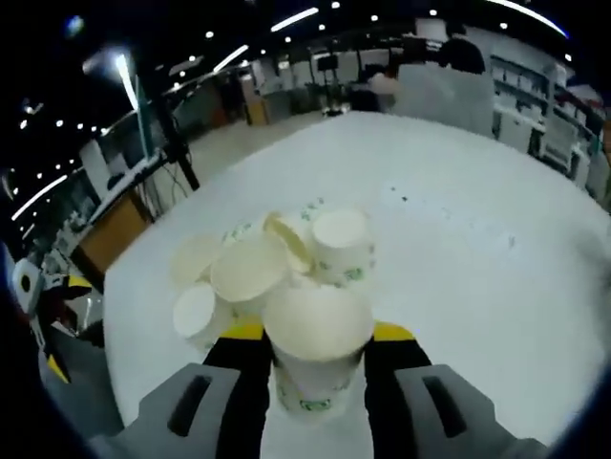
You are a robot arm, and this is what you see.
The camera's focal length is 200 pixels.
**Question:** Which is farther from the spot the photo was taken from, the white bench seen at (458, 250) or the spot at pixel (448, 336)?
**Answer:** the white bench seen at (458, 250)

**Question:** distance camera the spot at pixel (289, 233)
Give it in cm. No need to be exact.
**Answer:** about 20 centimeters

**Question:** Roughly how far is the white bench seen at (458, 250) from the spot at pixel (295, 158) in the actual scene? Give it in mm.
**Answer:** about 444 millimeters

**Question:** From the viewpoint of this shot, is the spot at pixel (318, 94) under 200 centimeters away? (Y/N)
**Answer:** N

